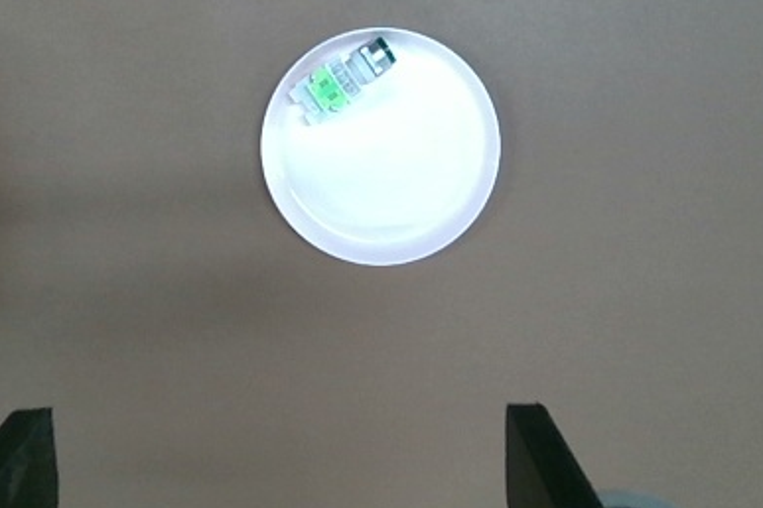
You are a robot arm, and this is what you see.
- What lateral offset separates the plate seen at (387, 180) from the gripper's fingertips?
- right: 5.9 centimetres
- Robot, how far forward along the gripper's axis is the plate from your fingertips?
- around 44.3 centimetres
